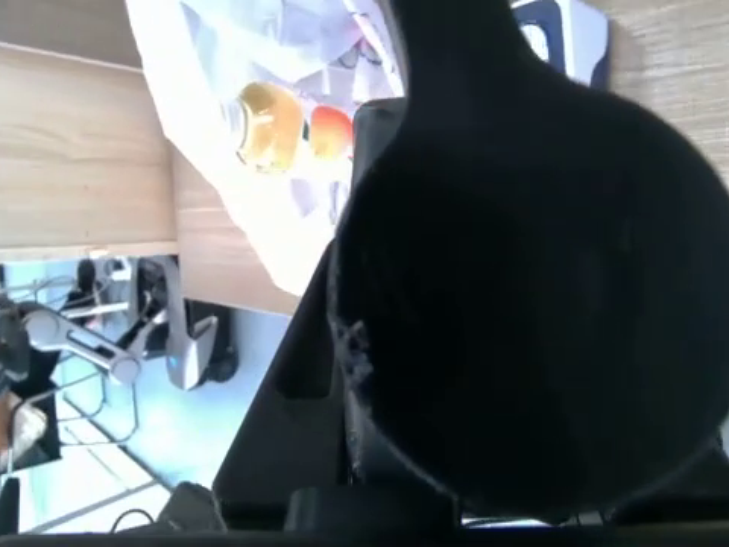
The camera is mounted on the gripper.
depth margin point (204, 312) over point (120, 32) (m) = 1.262
point (49, 391) depth from viewpoint (m) = 2.553
point (94, 309) minus point (239, 113) depth (m) = 2.203
spatial distance point (204, 312) to point (49, 391) (m) = 1.214
point (652, 49) camera depth (m) = 0.295
line length point (120, 32) to point (348, 35) (m) = 0.396
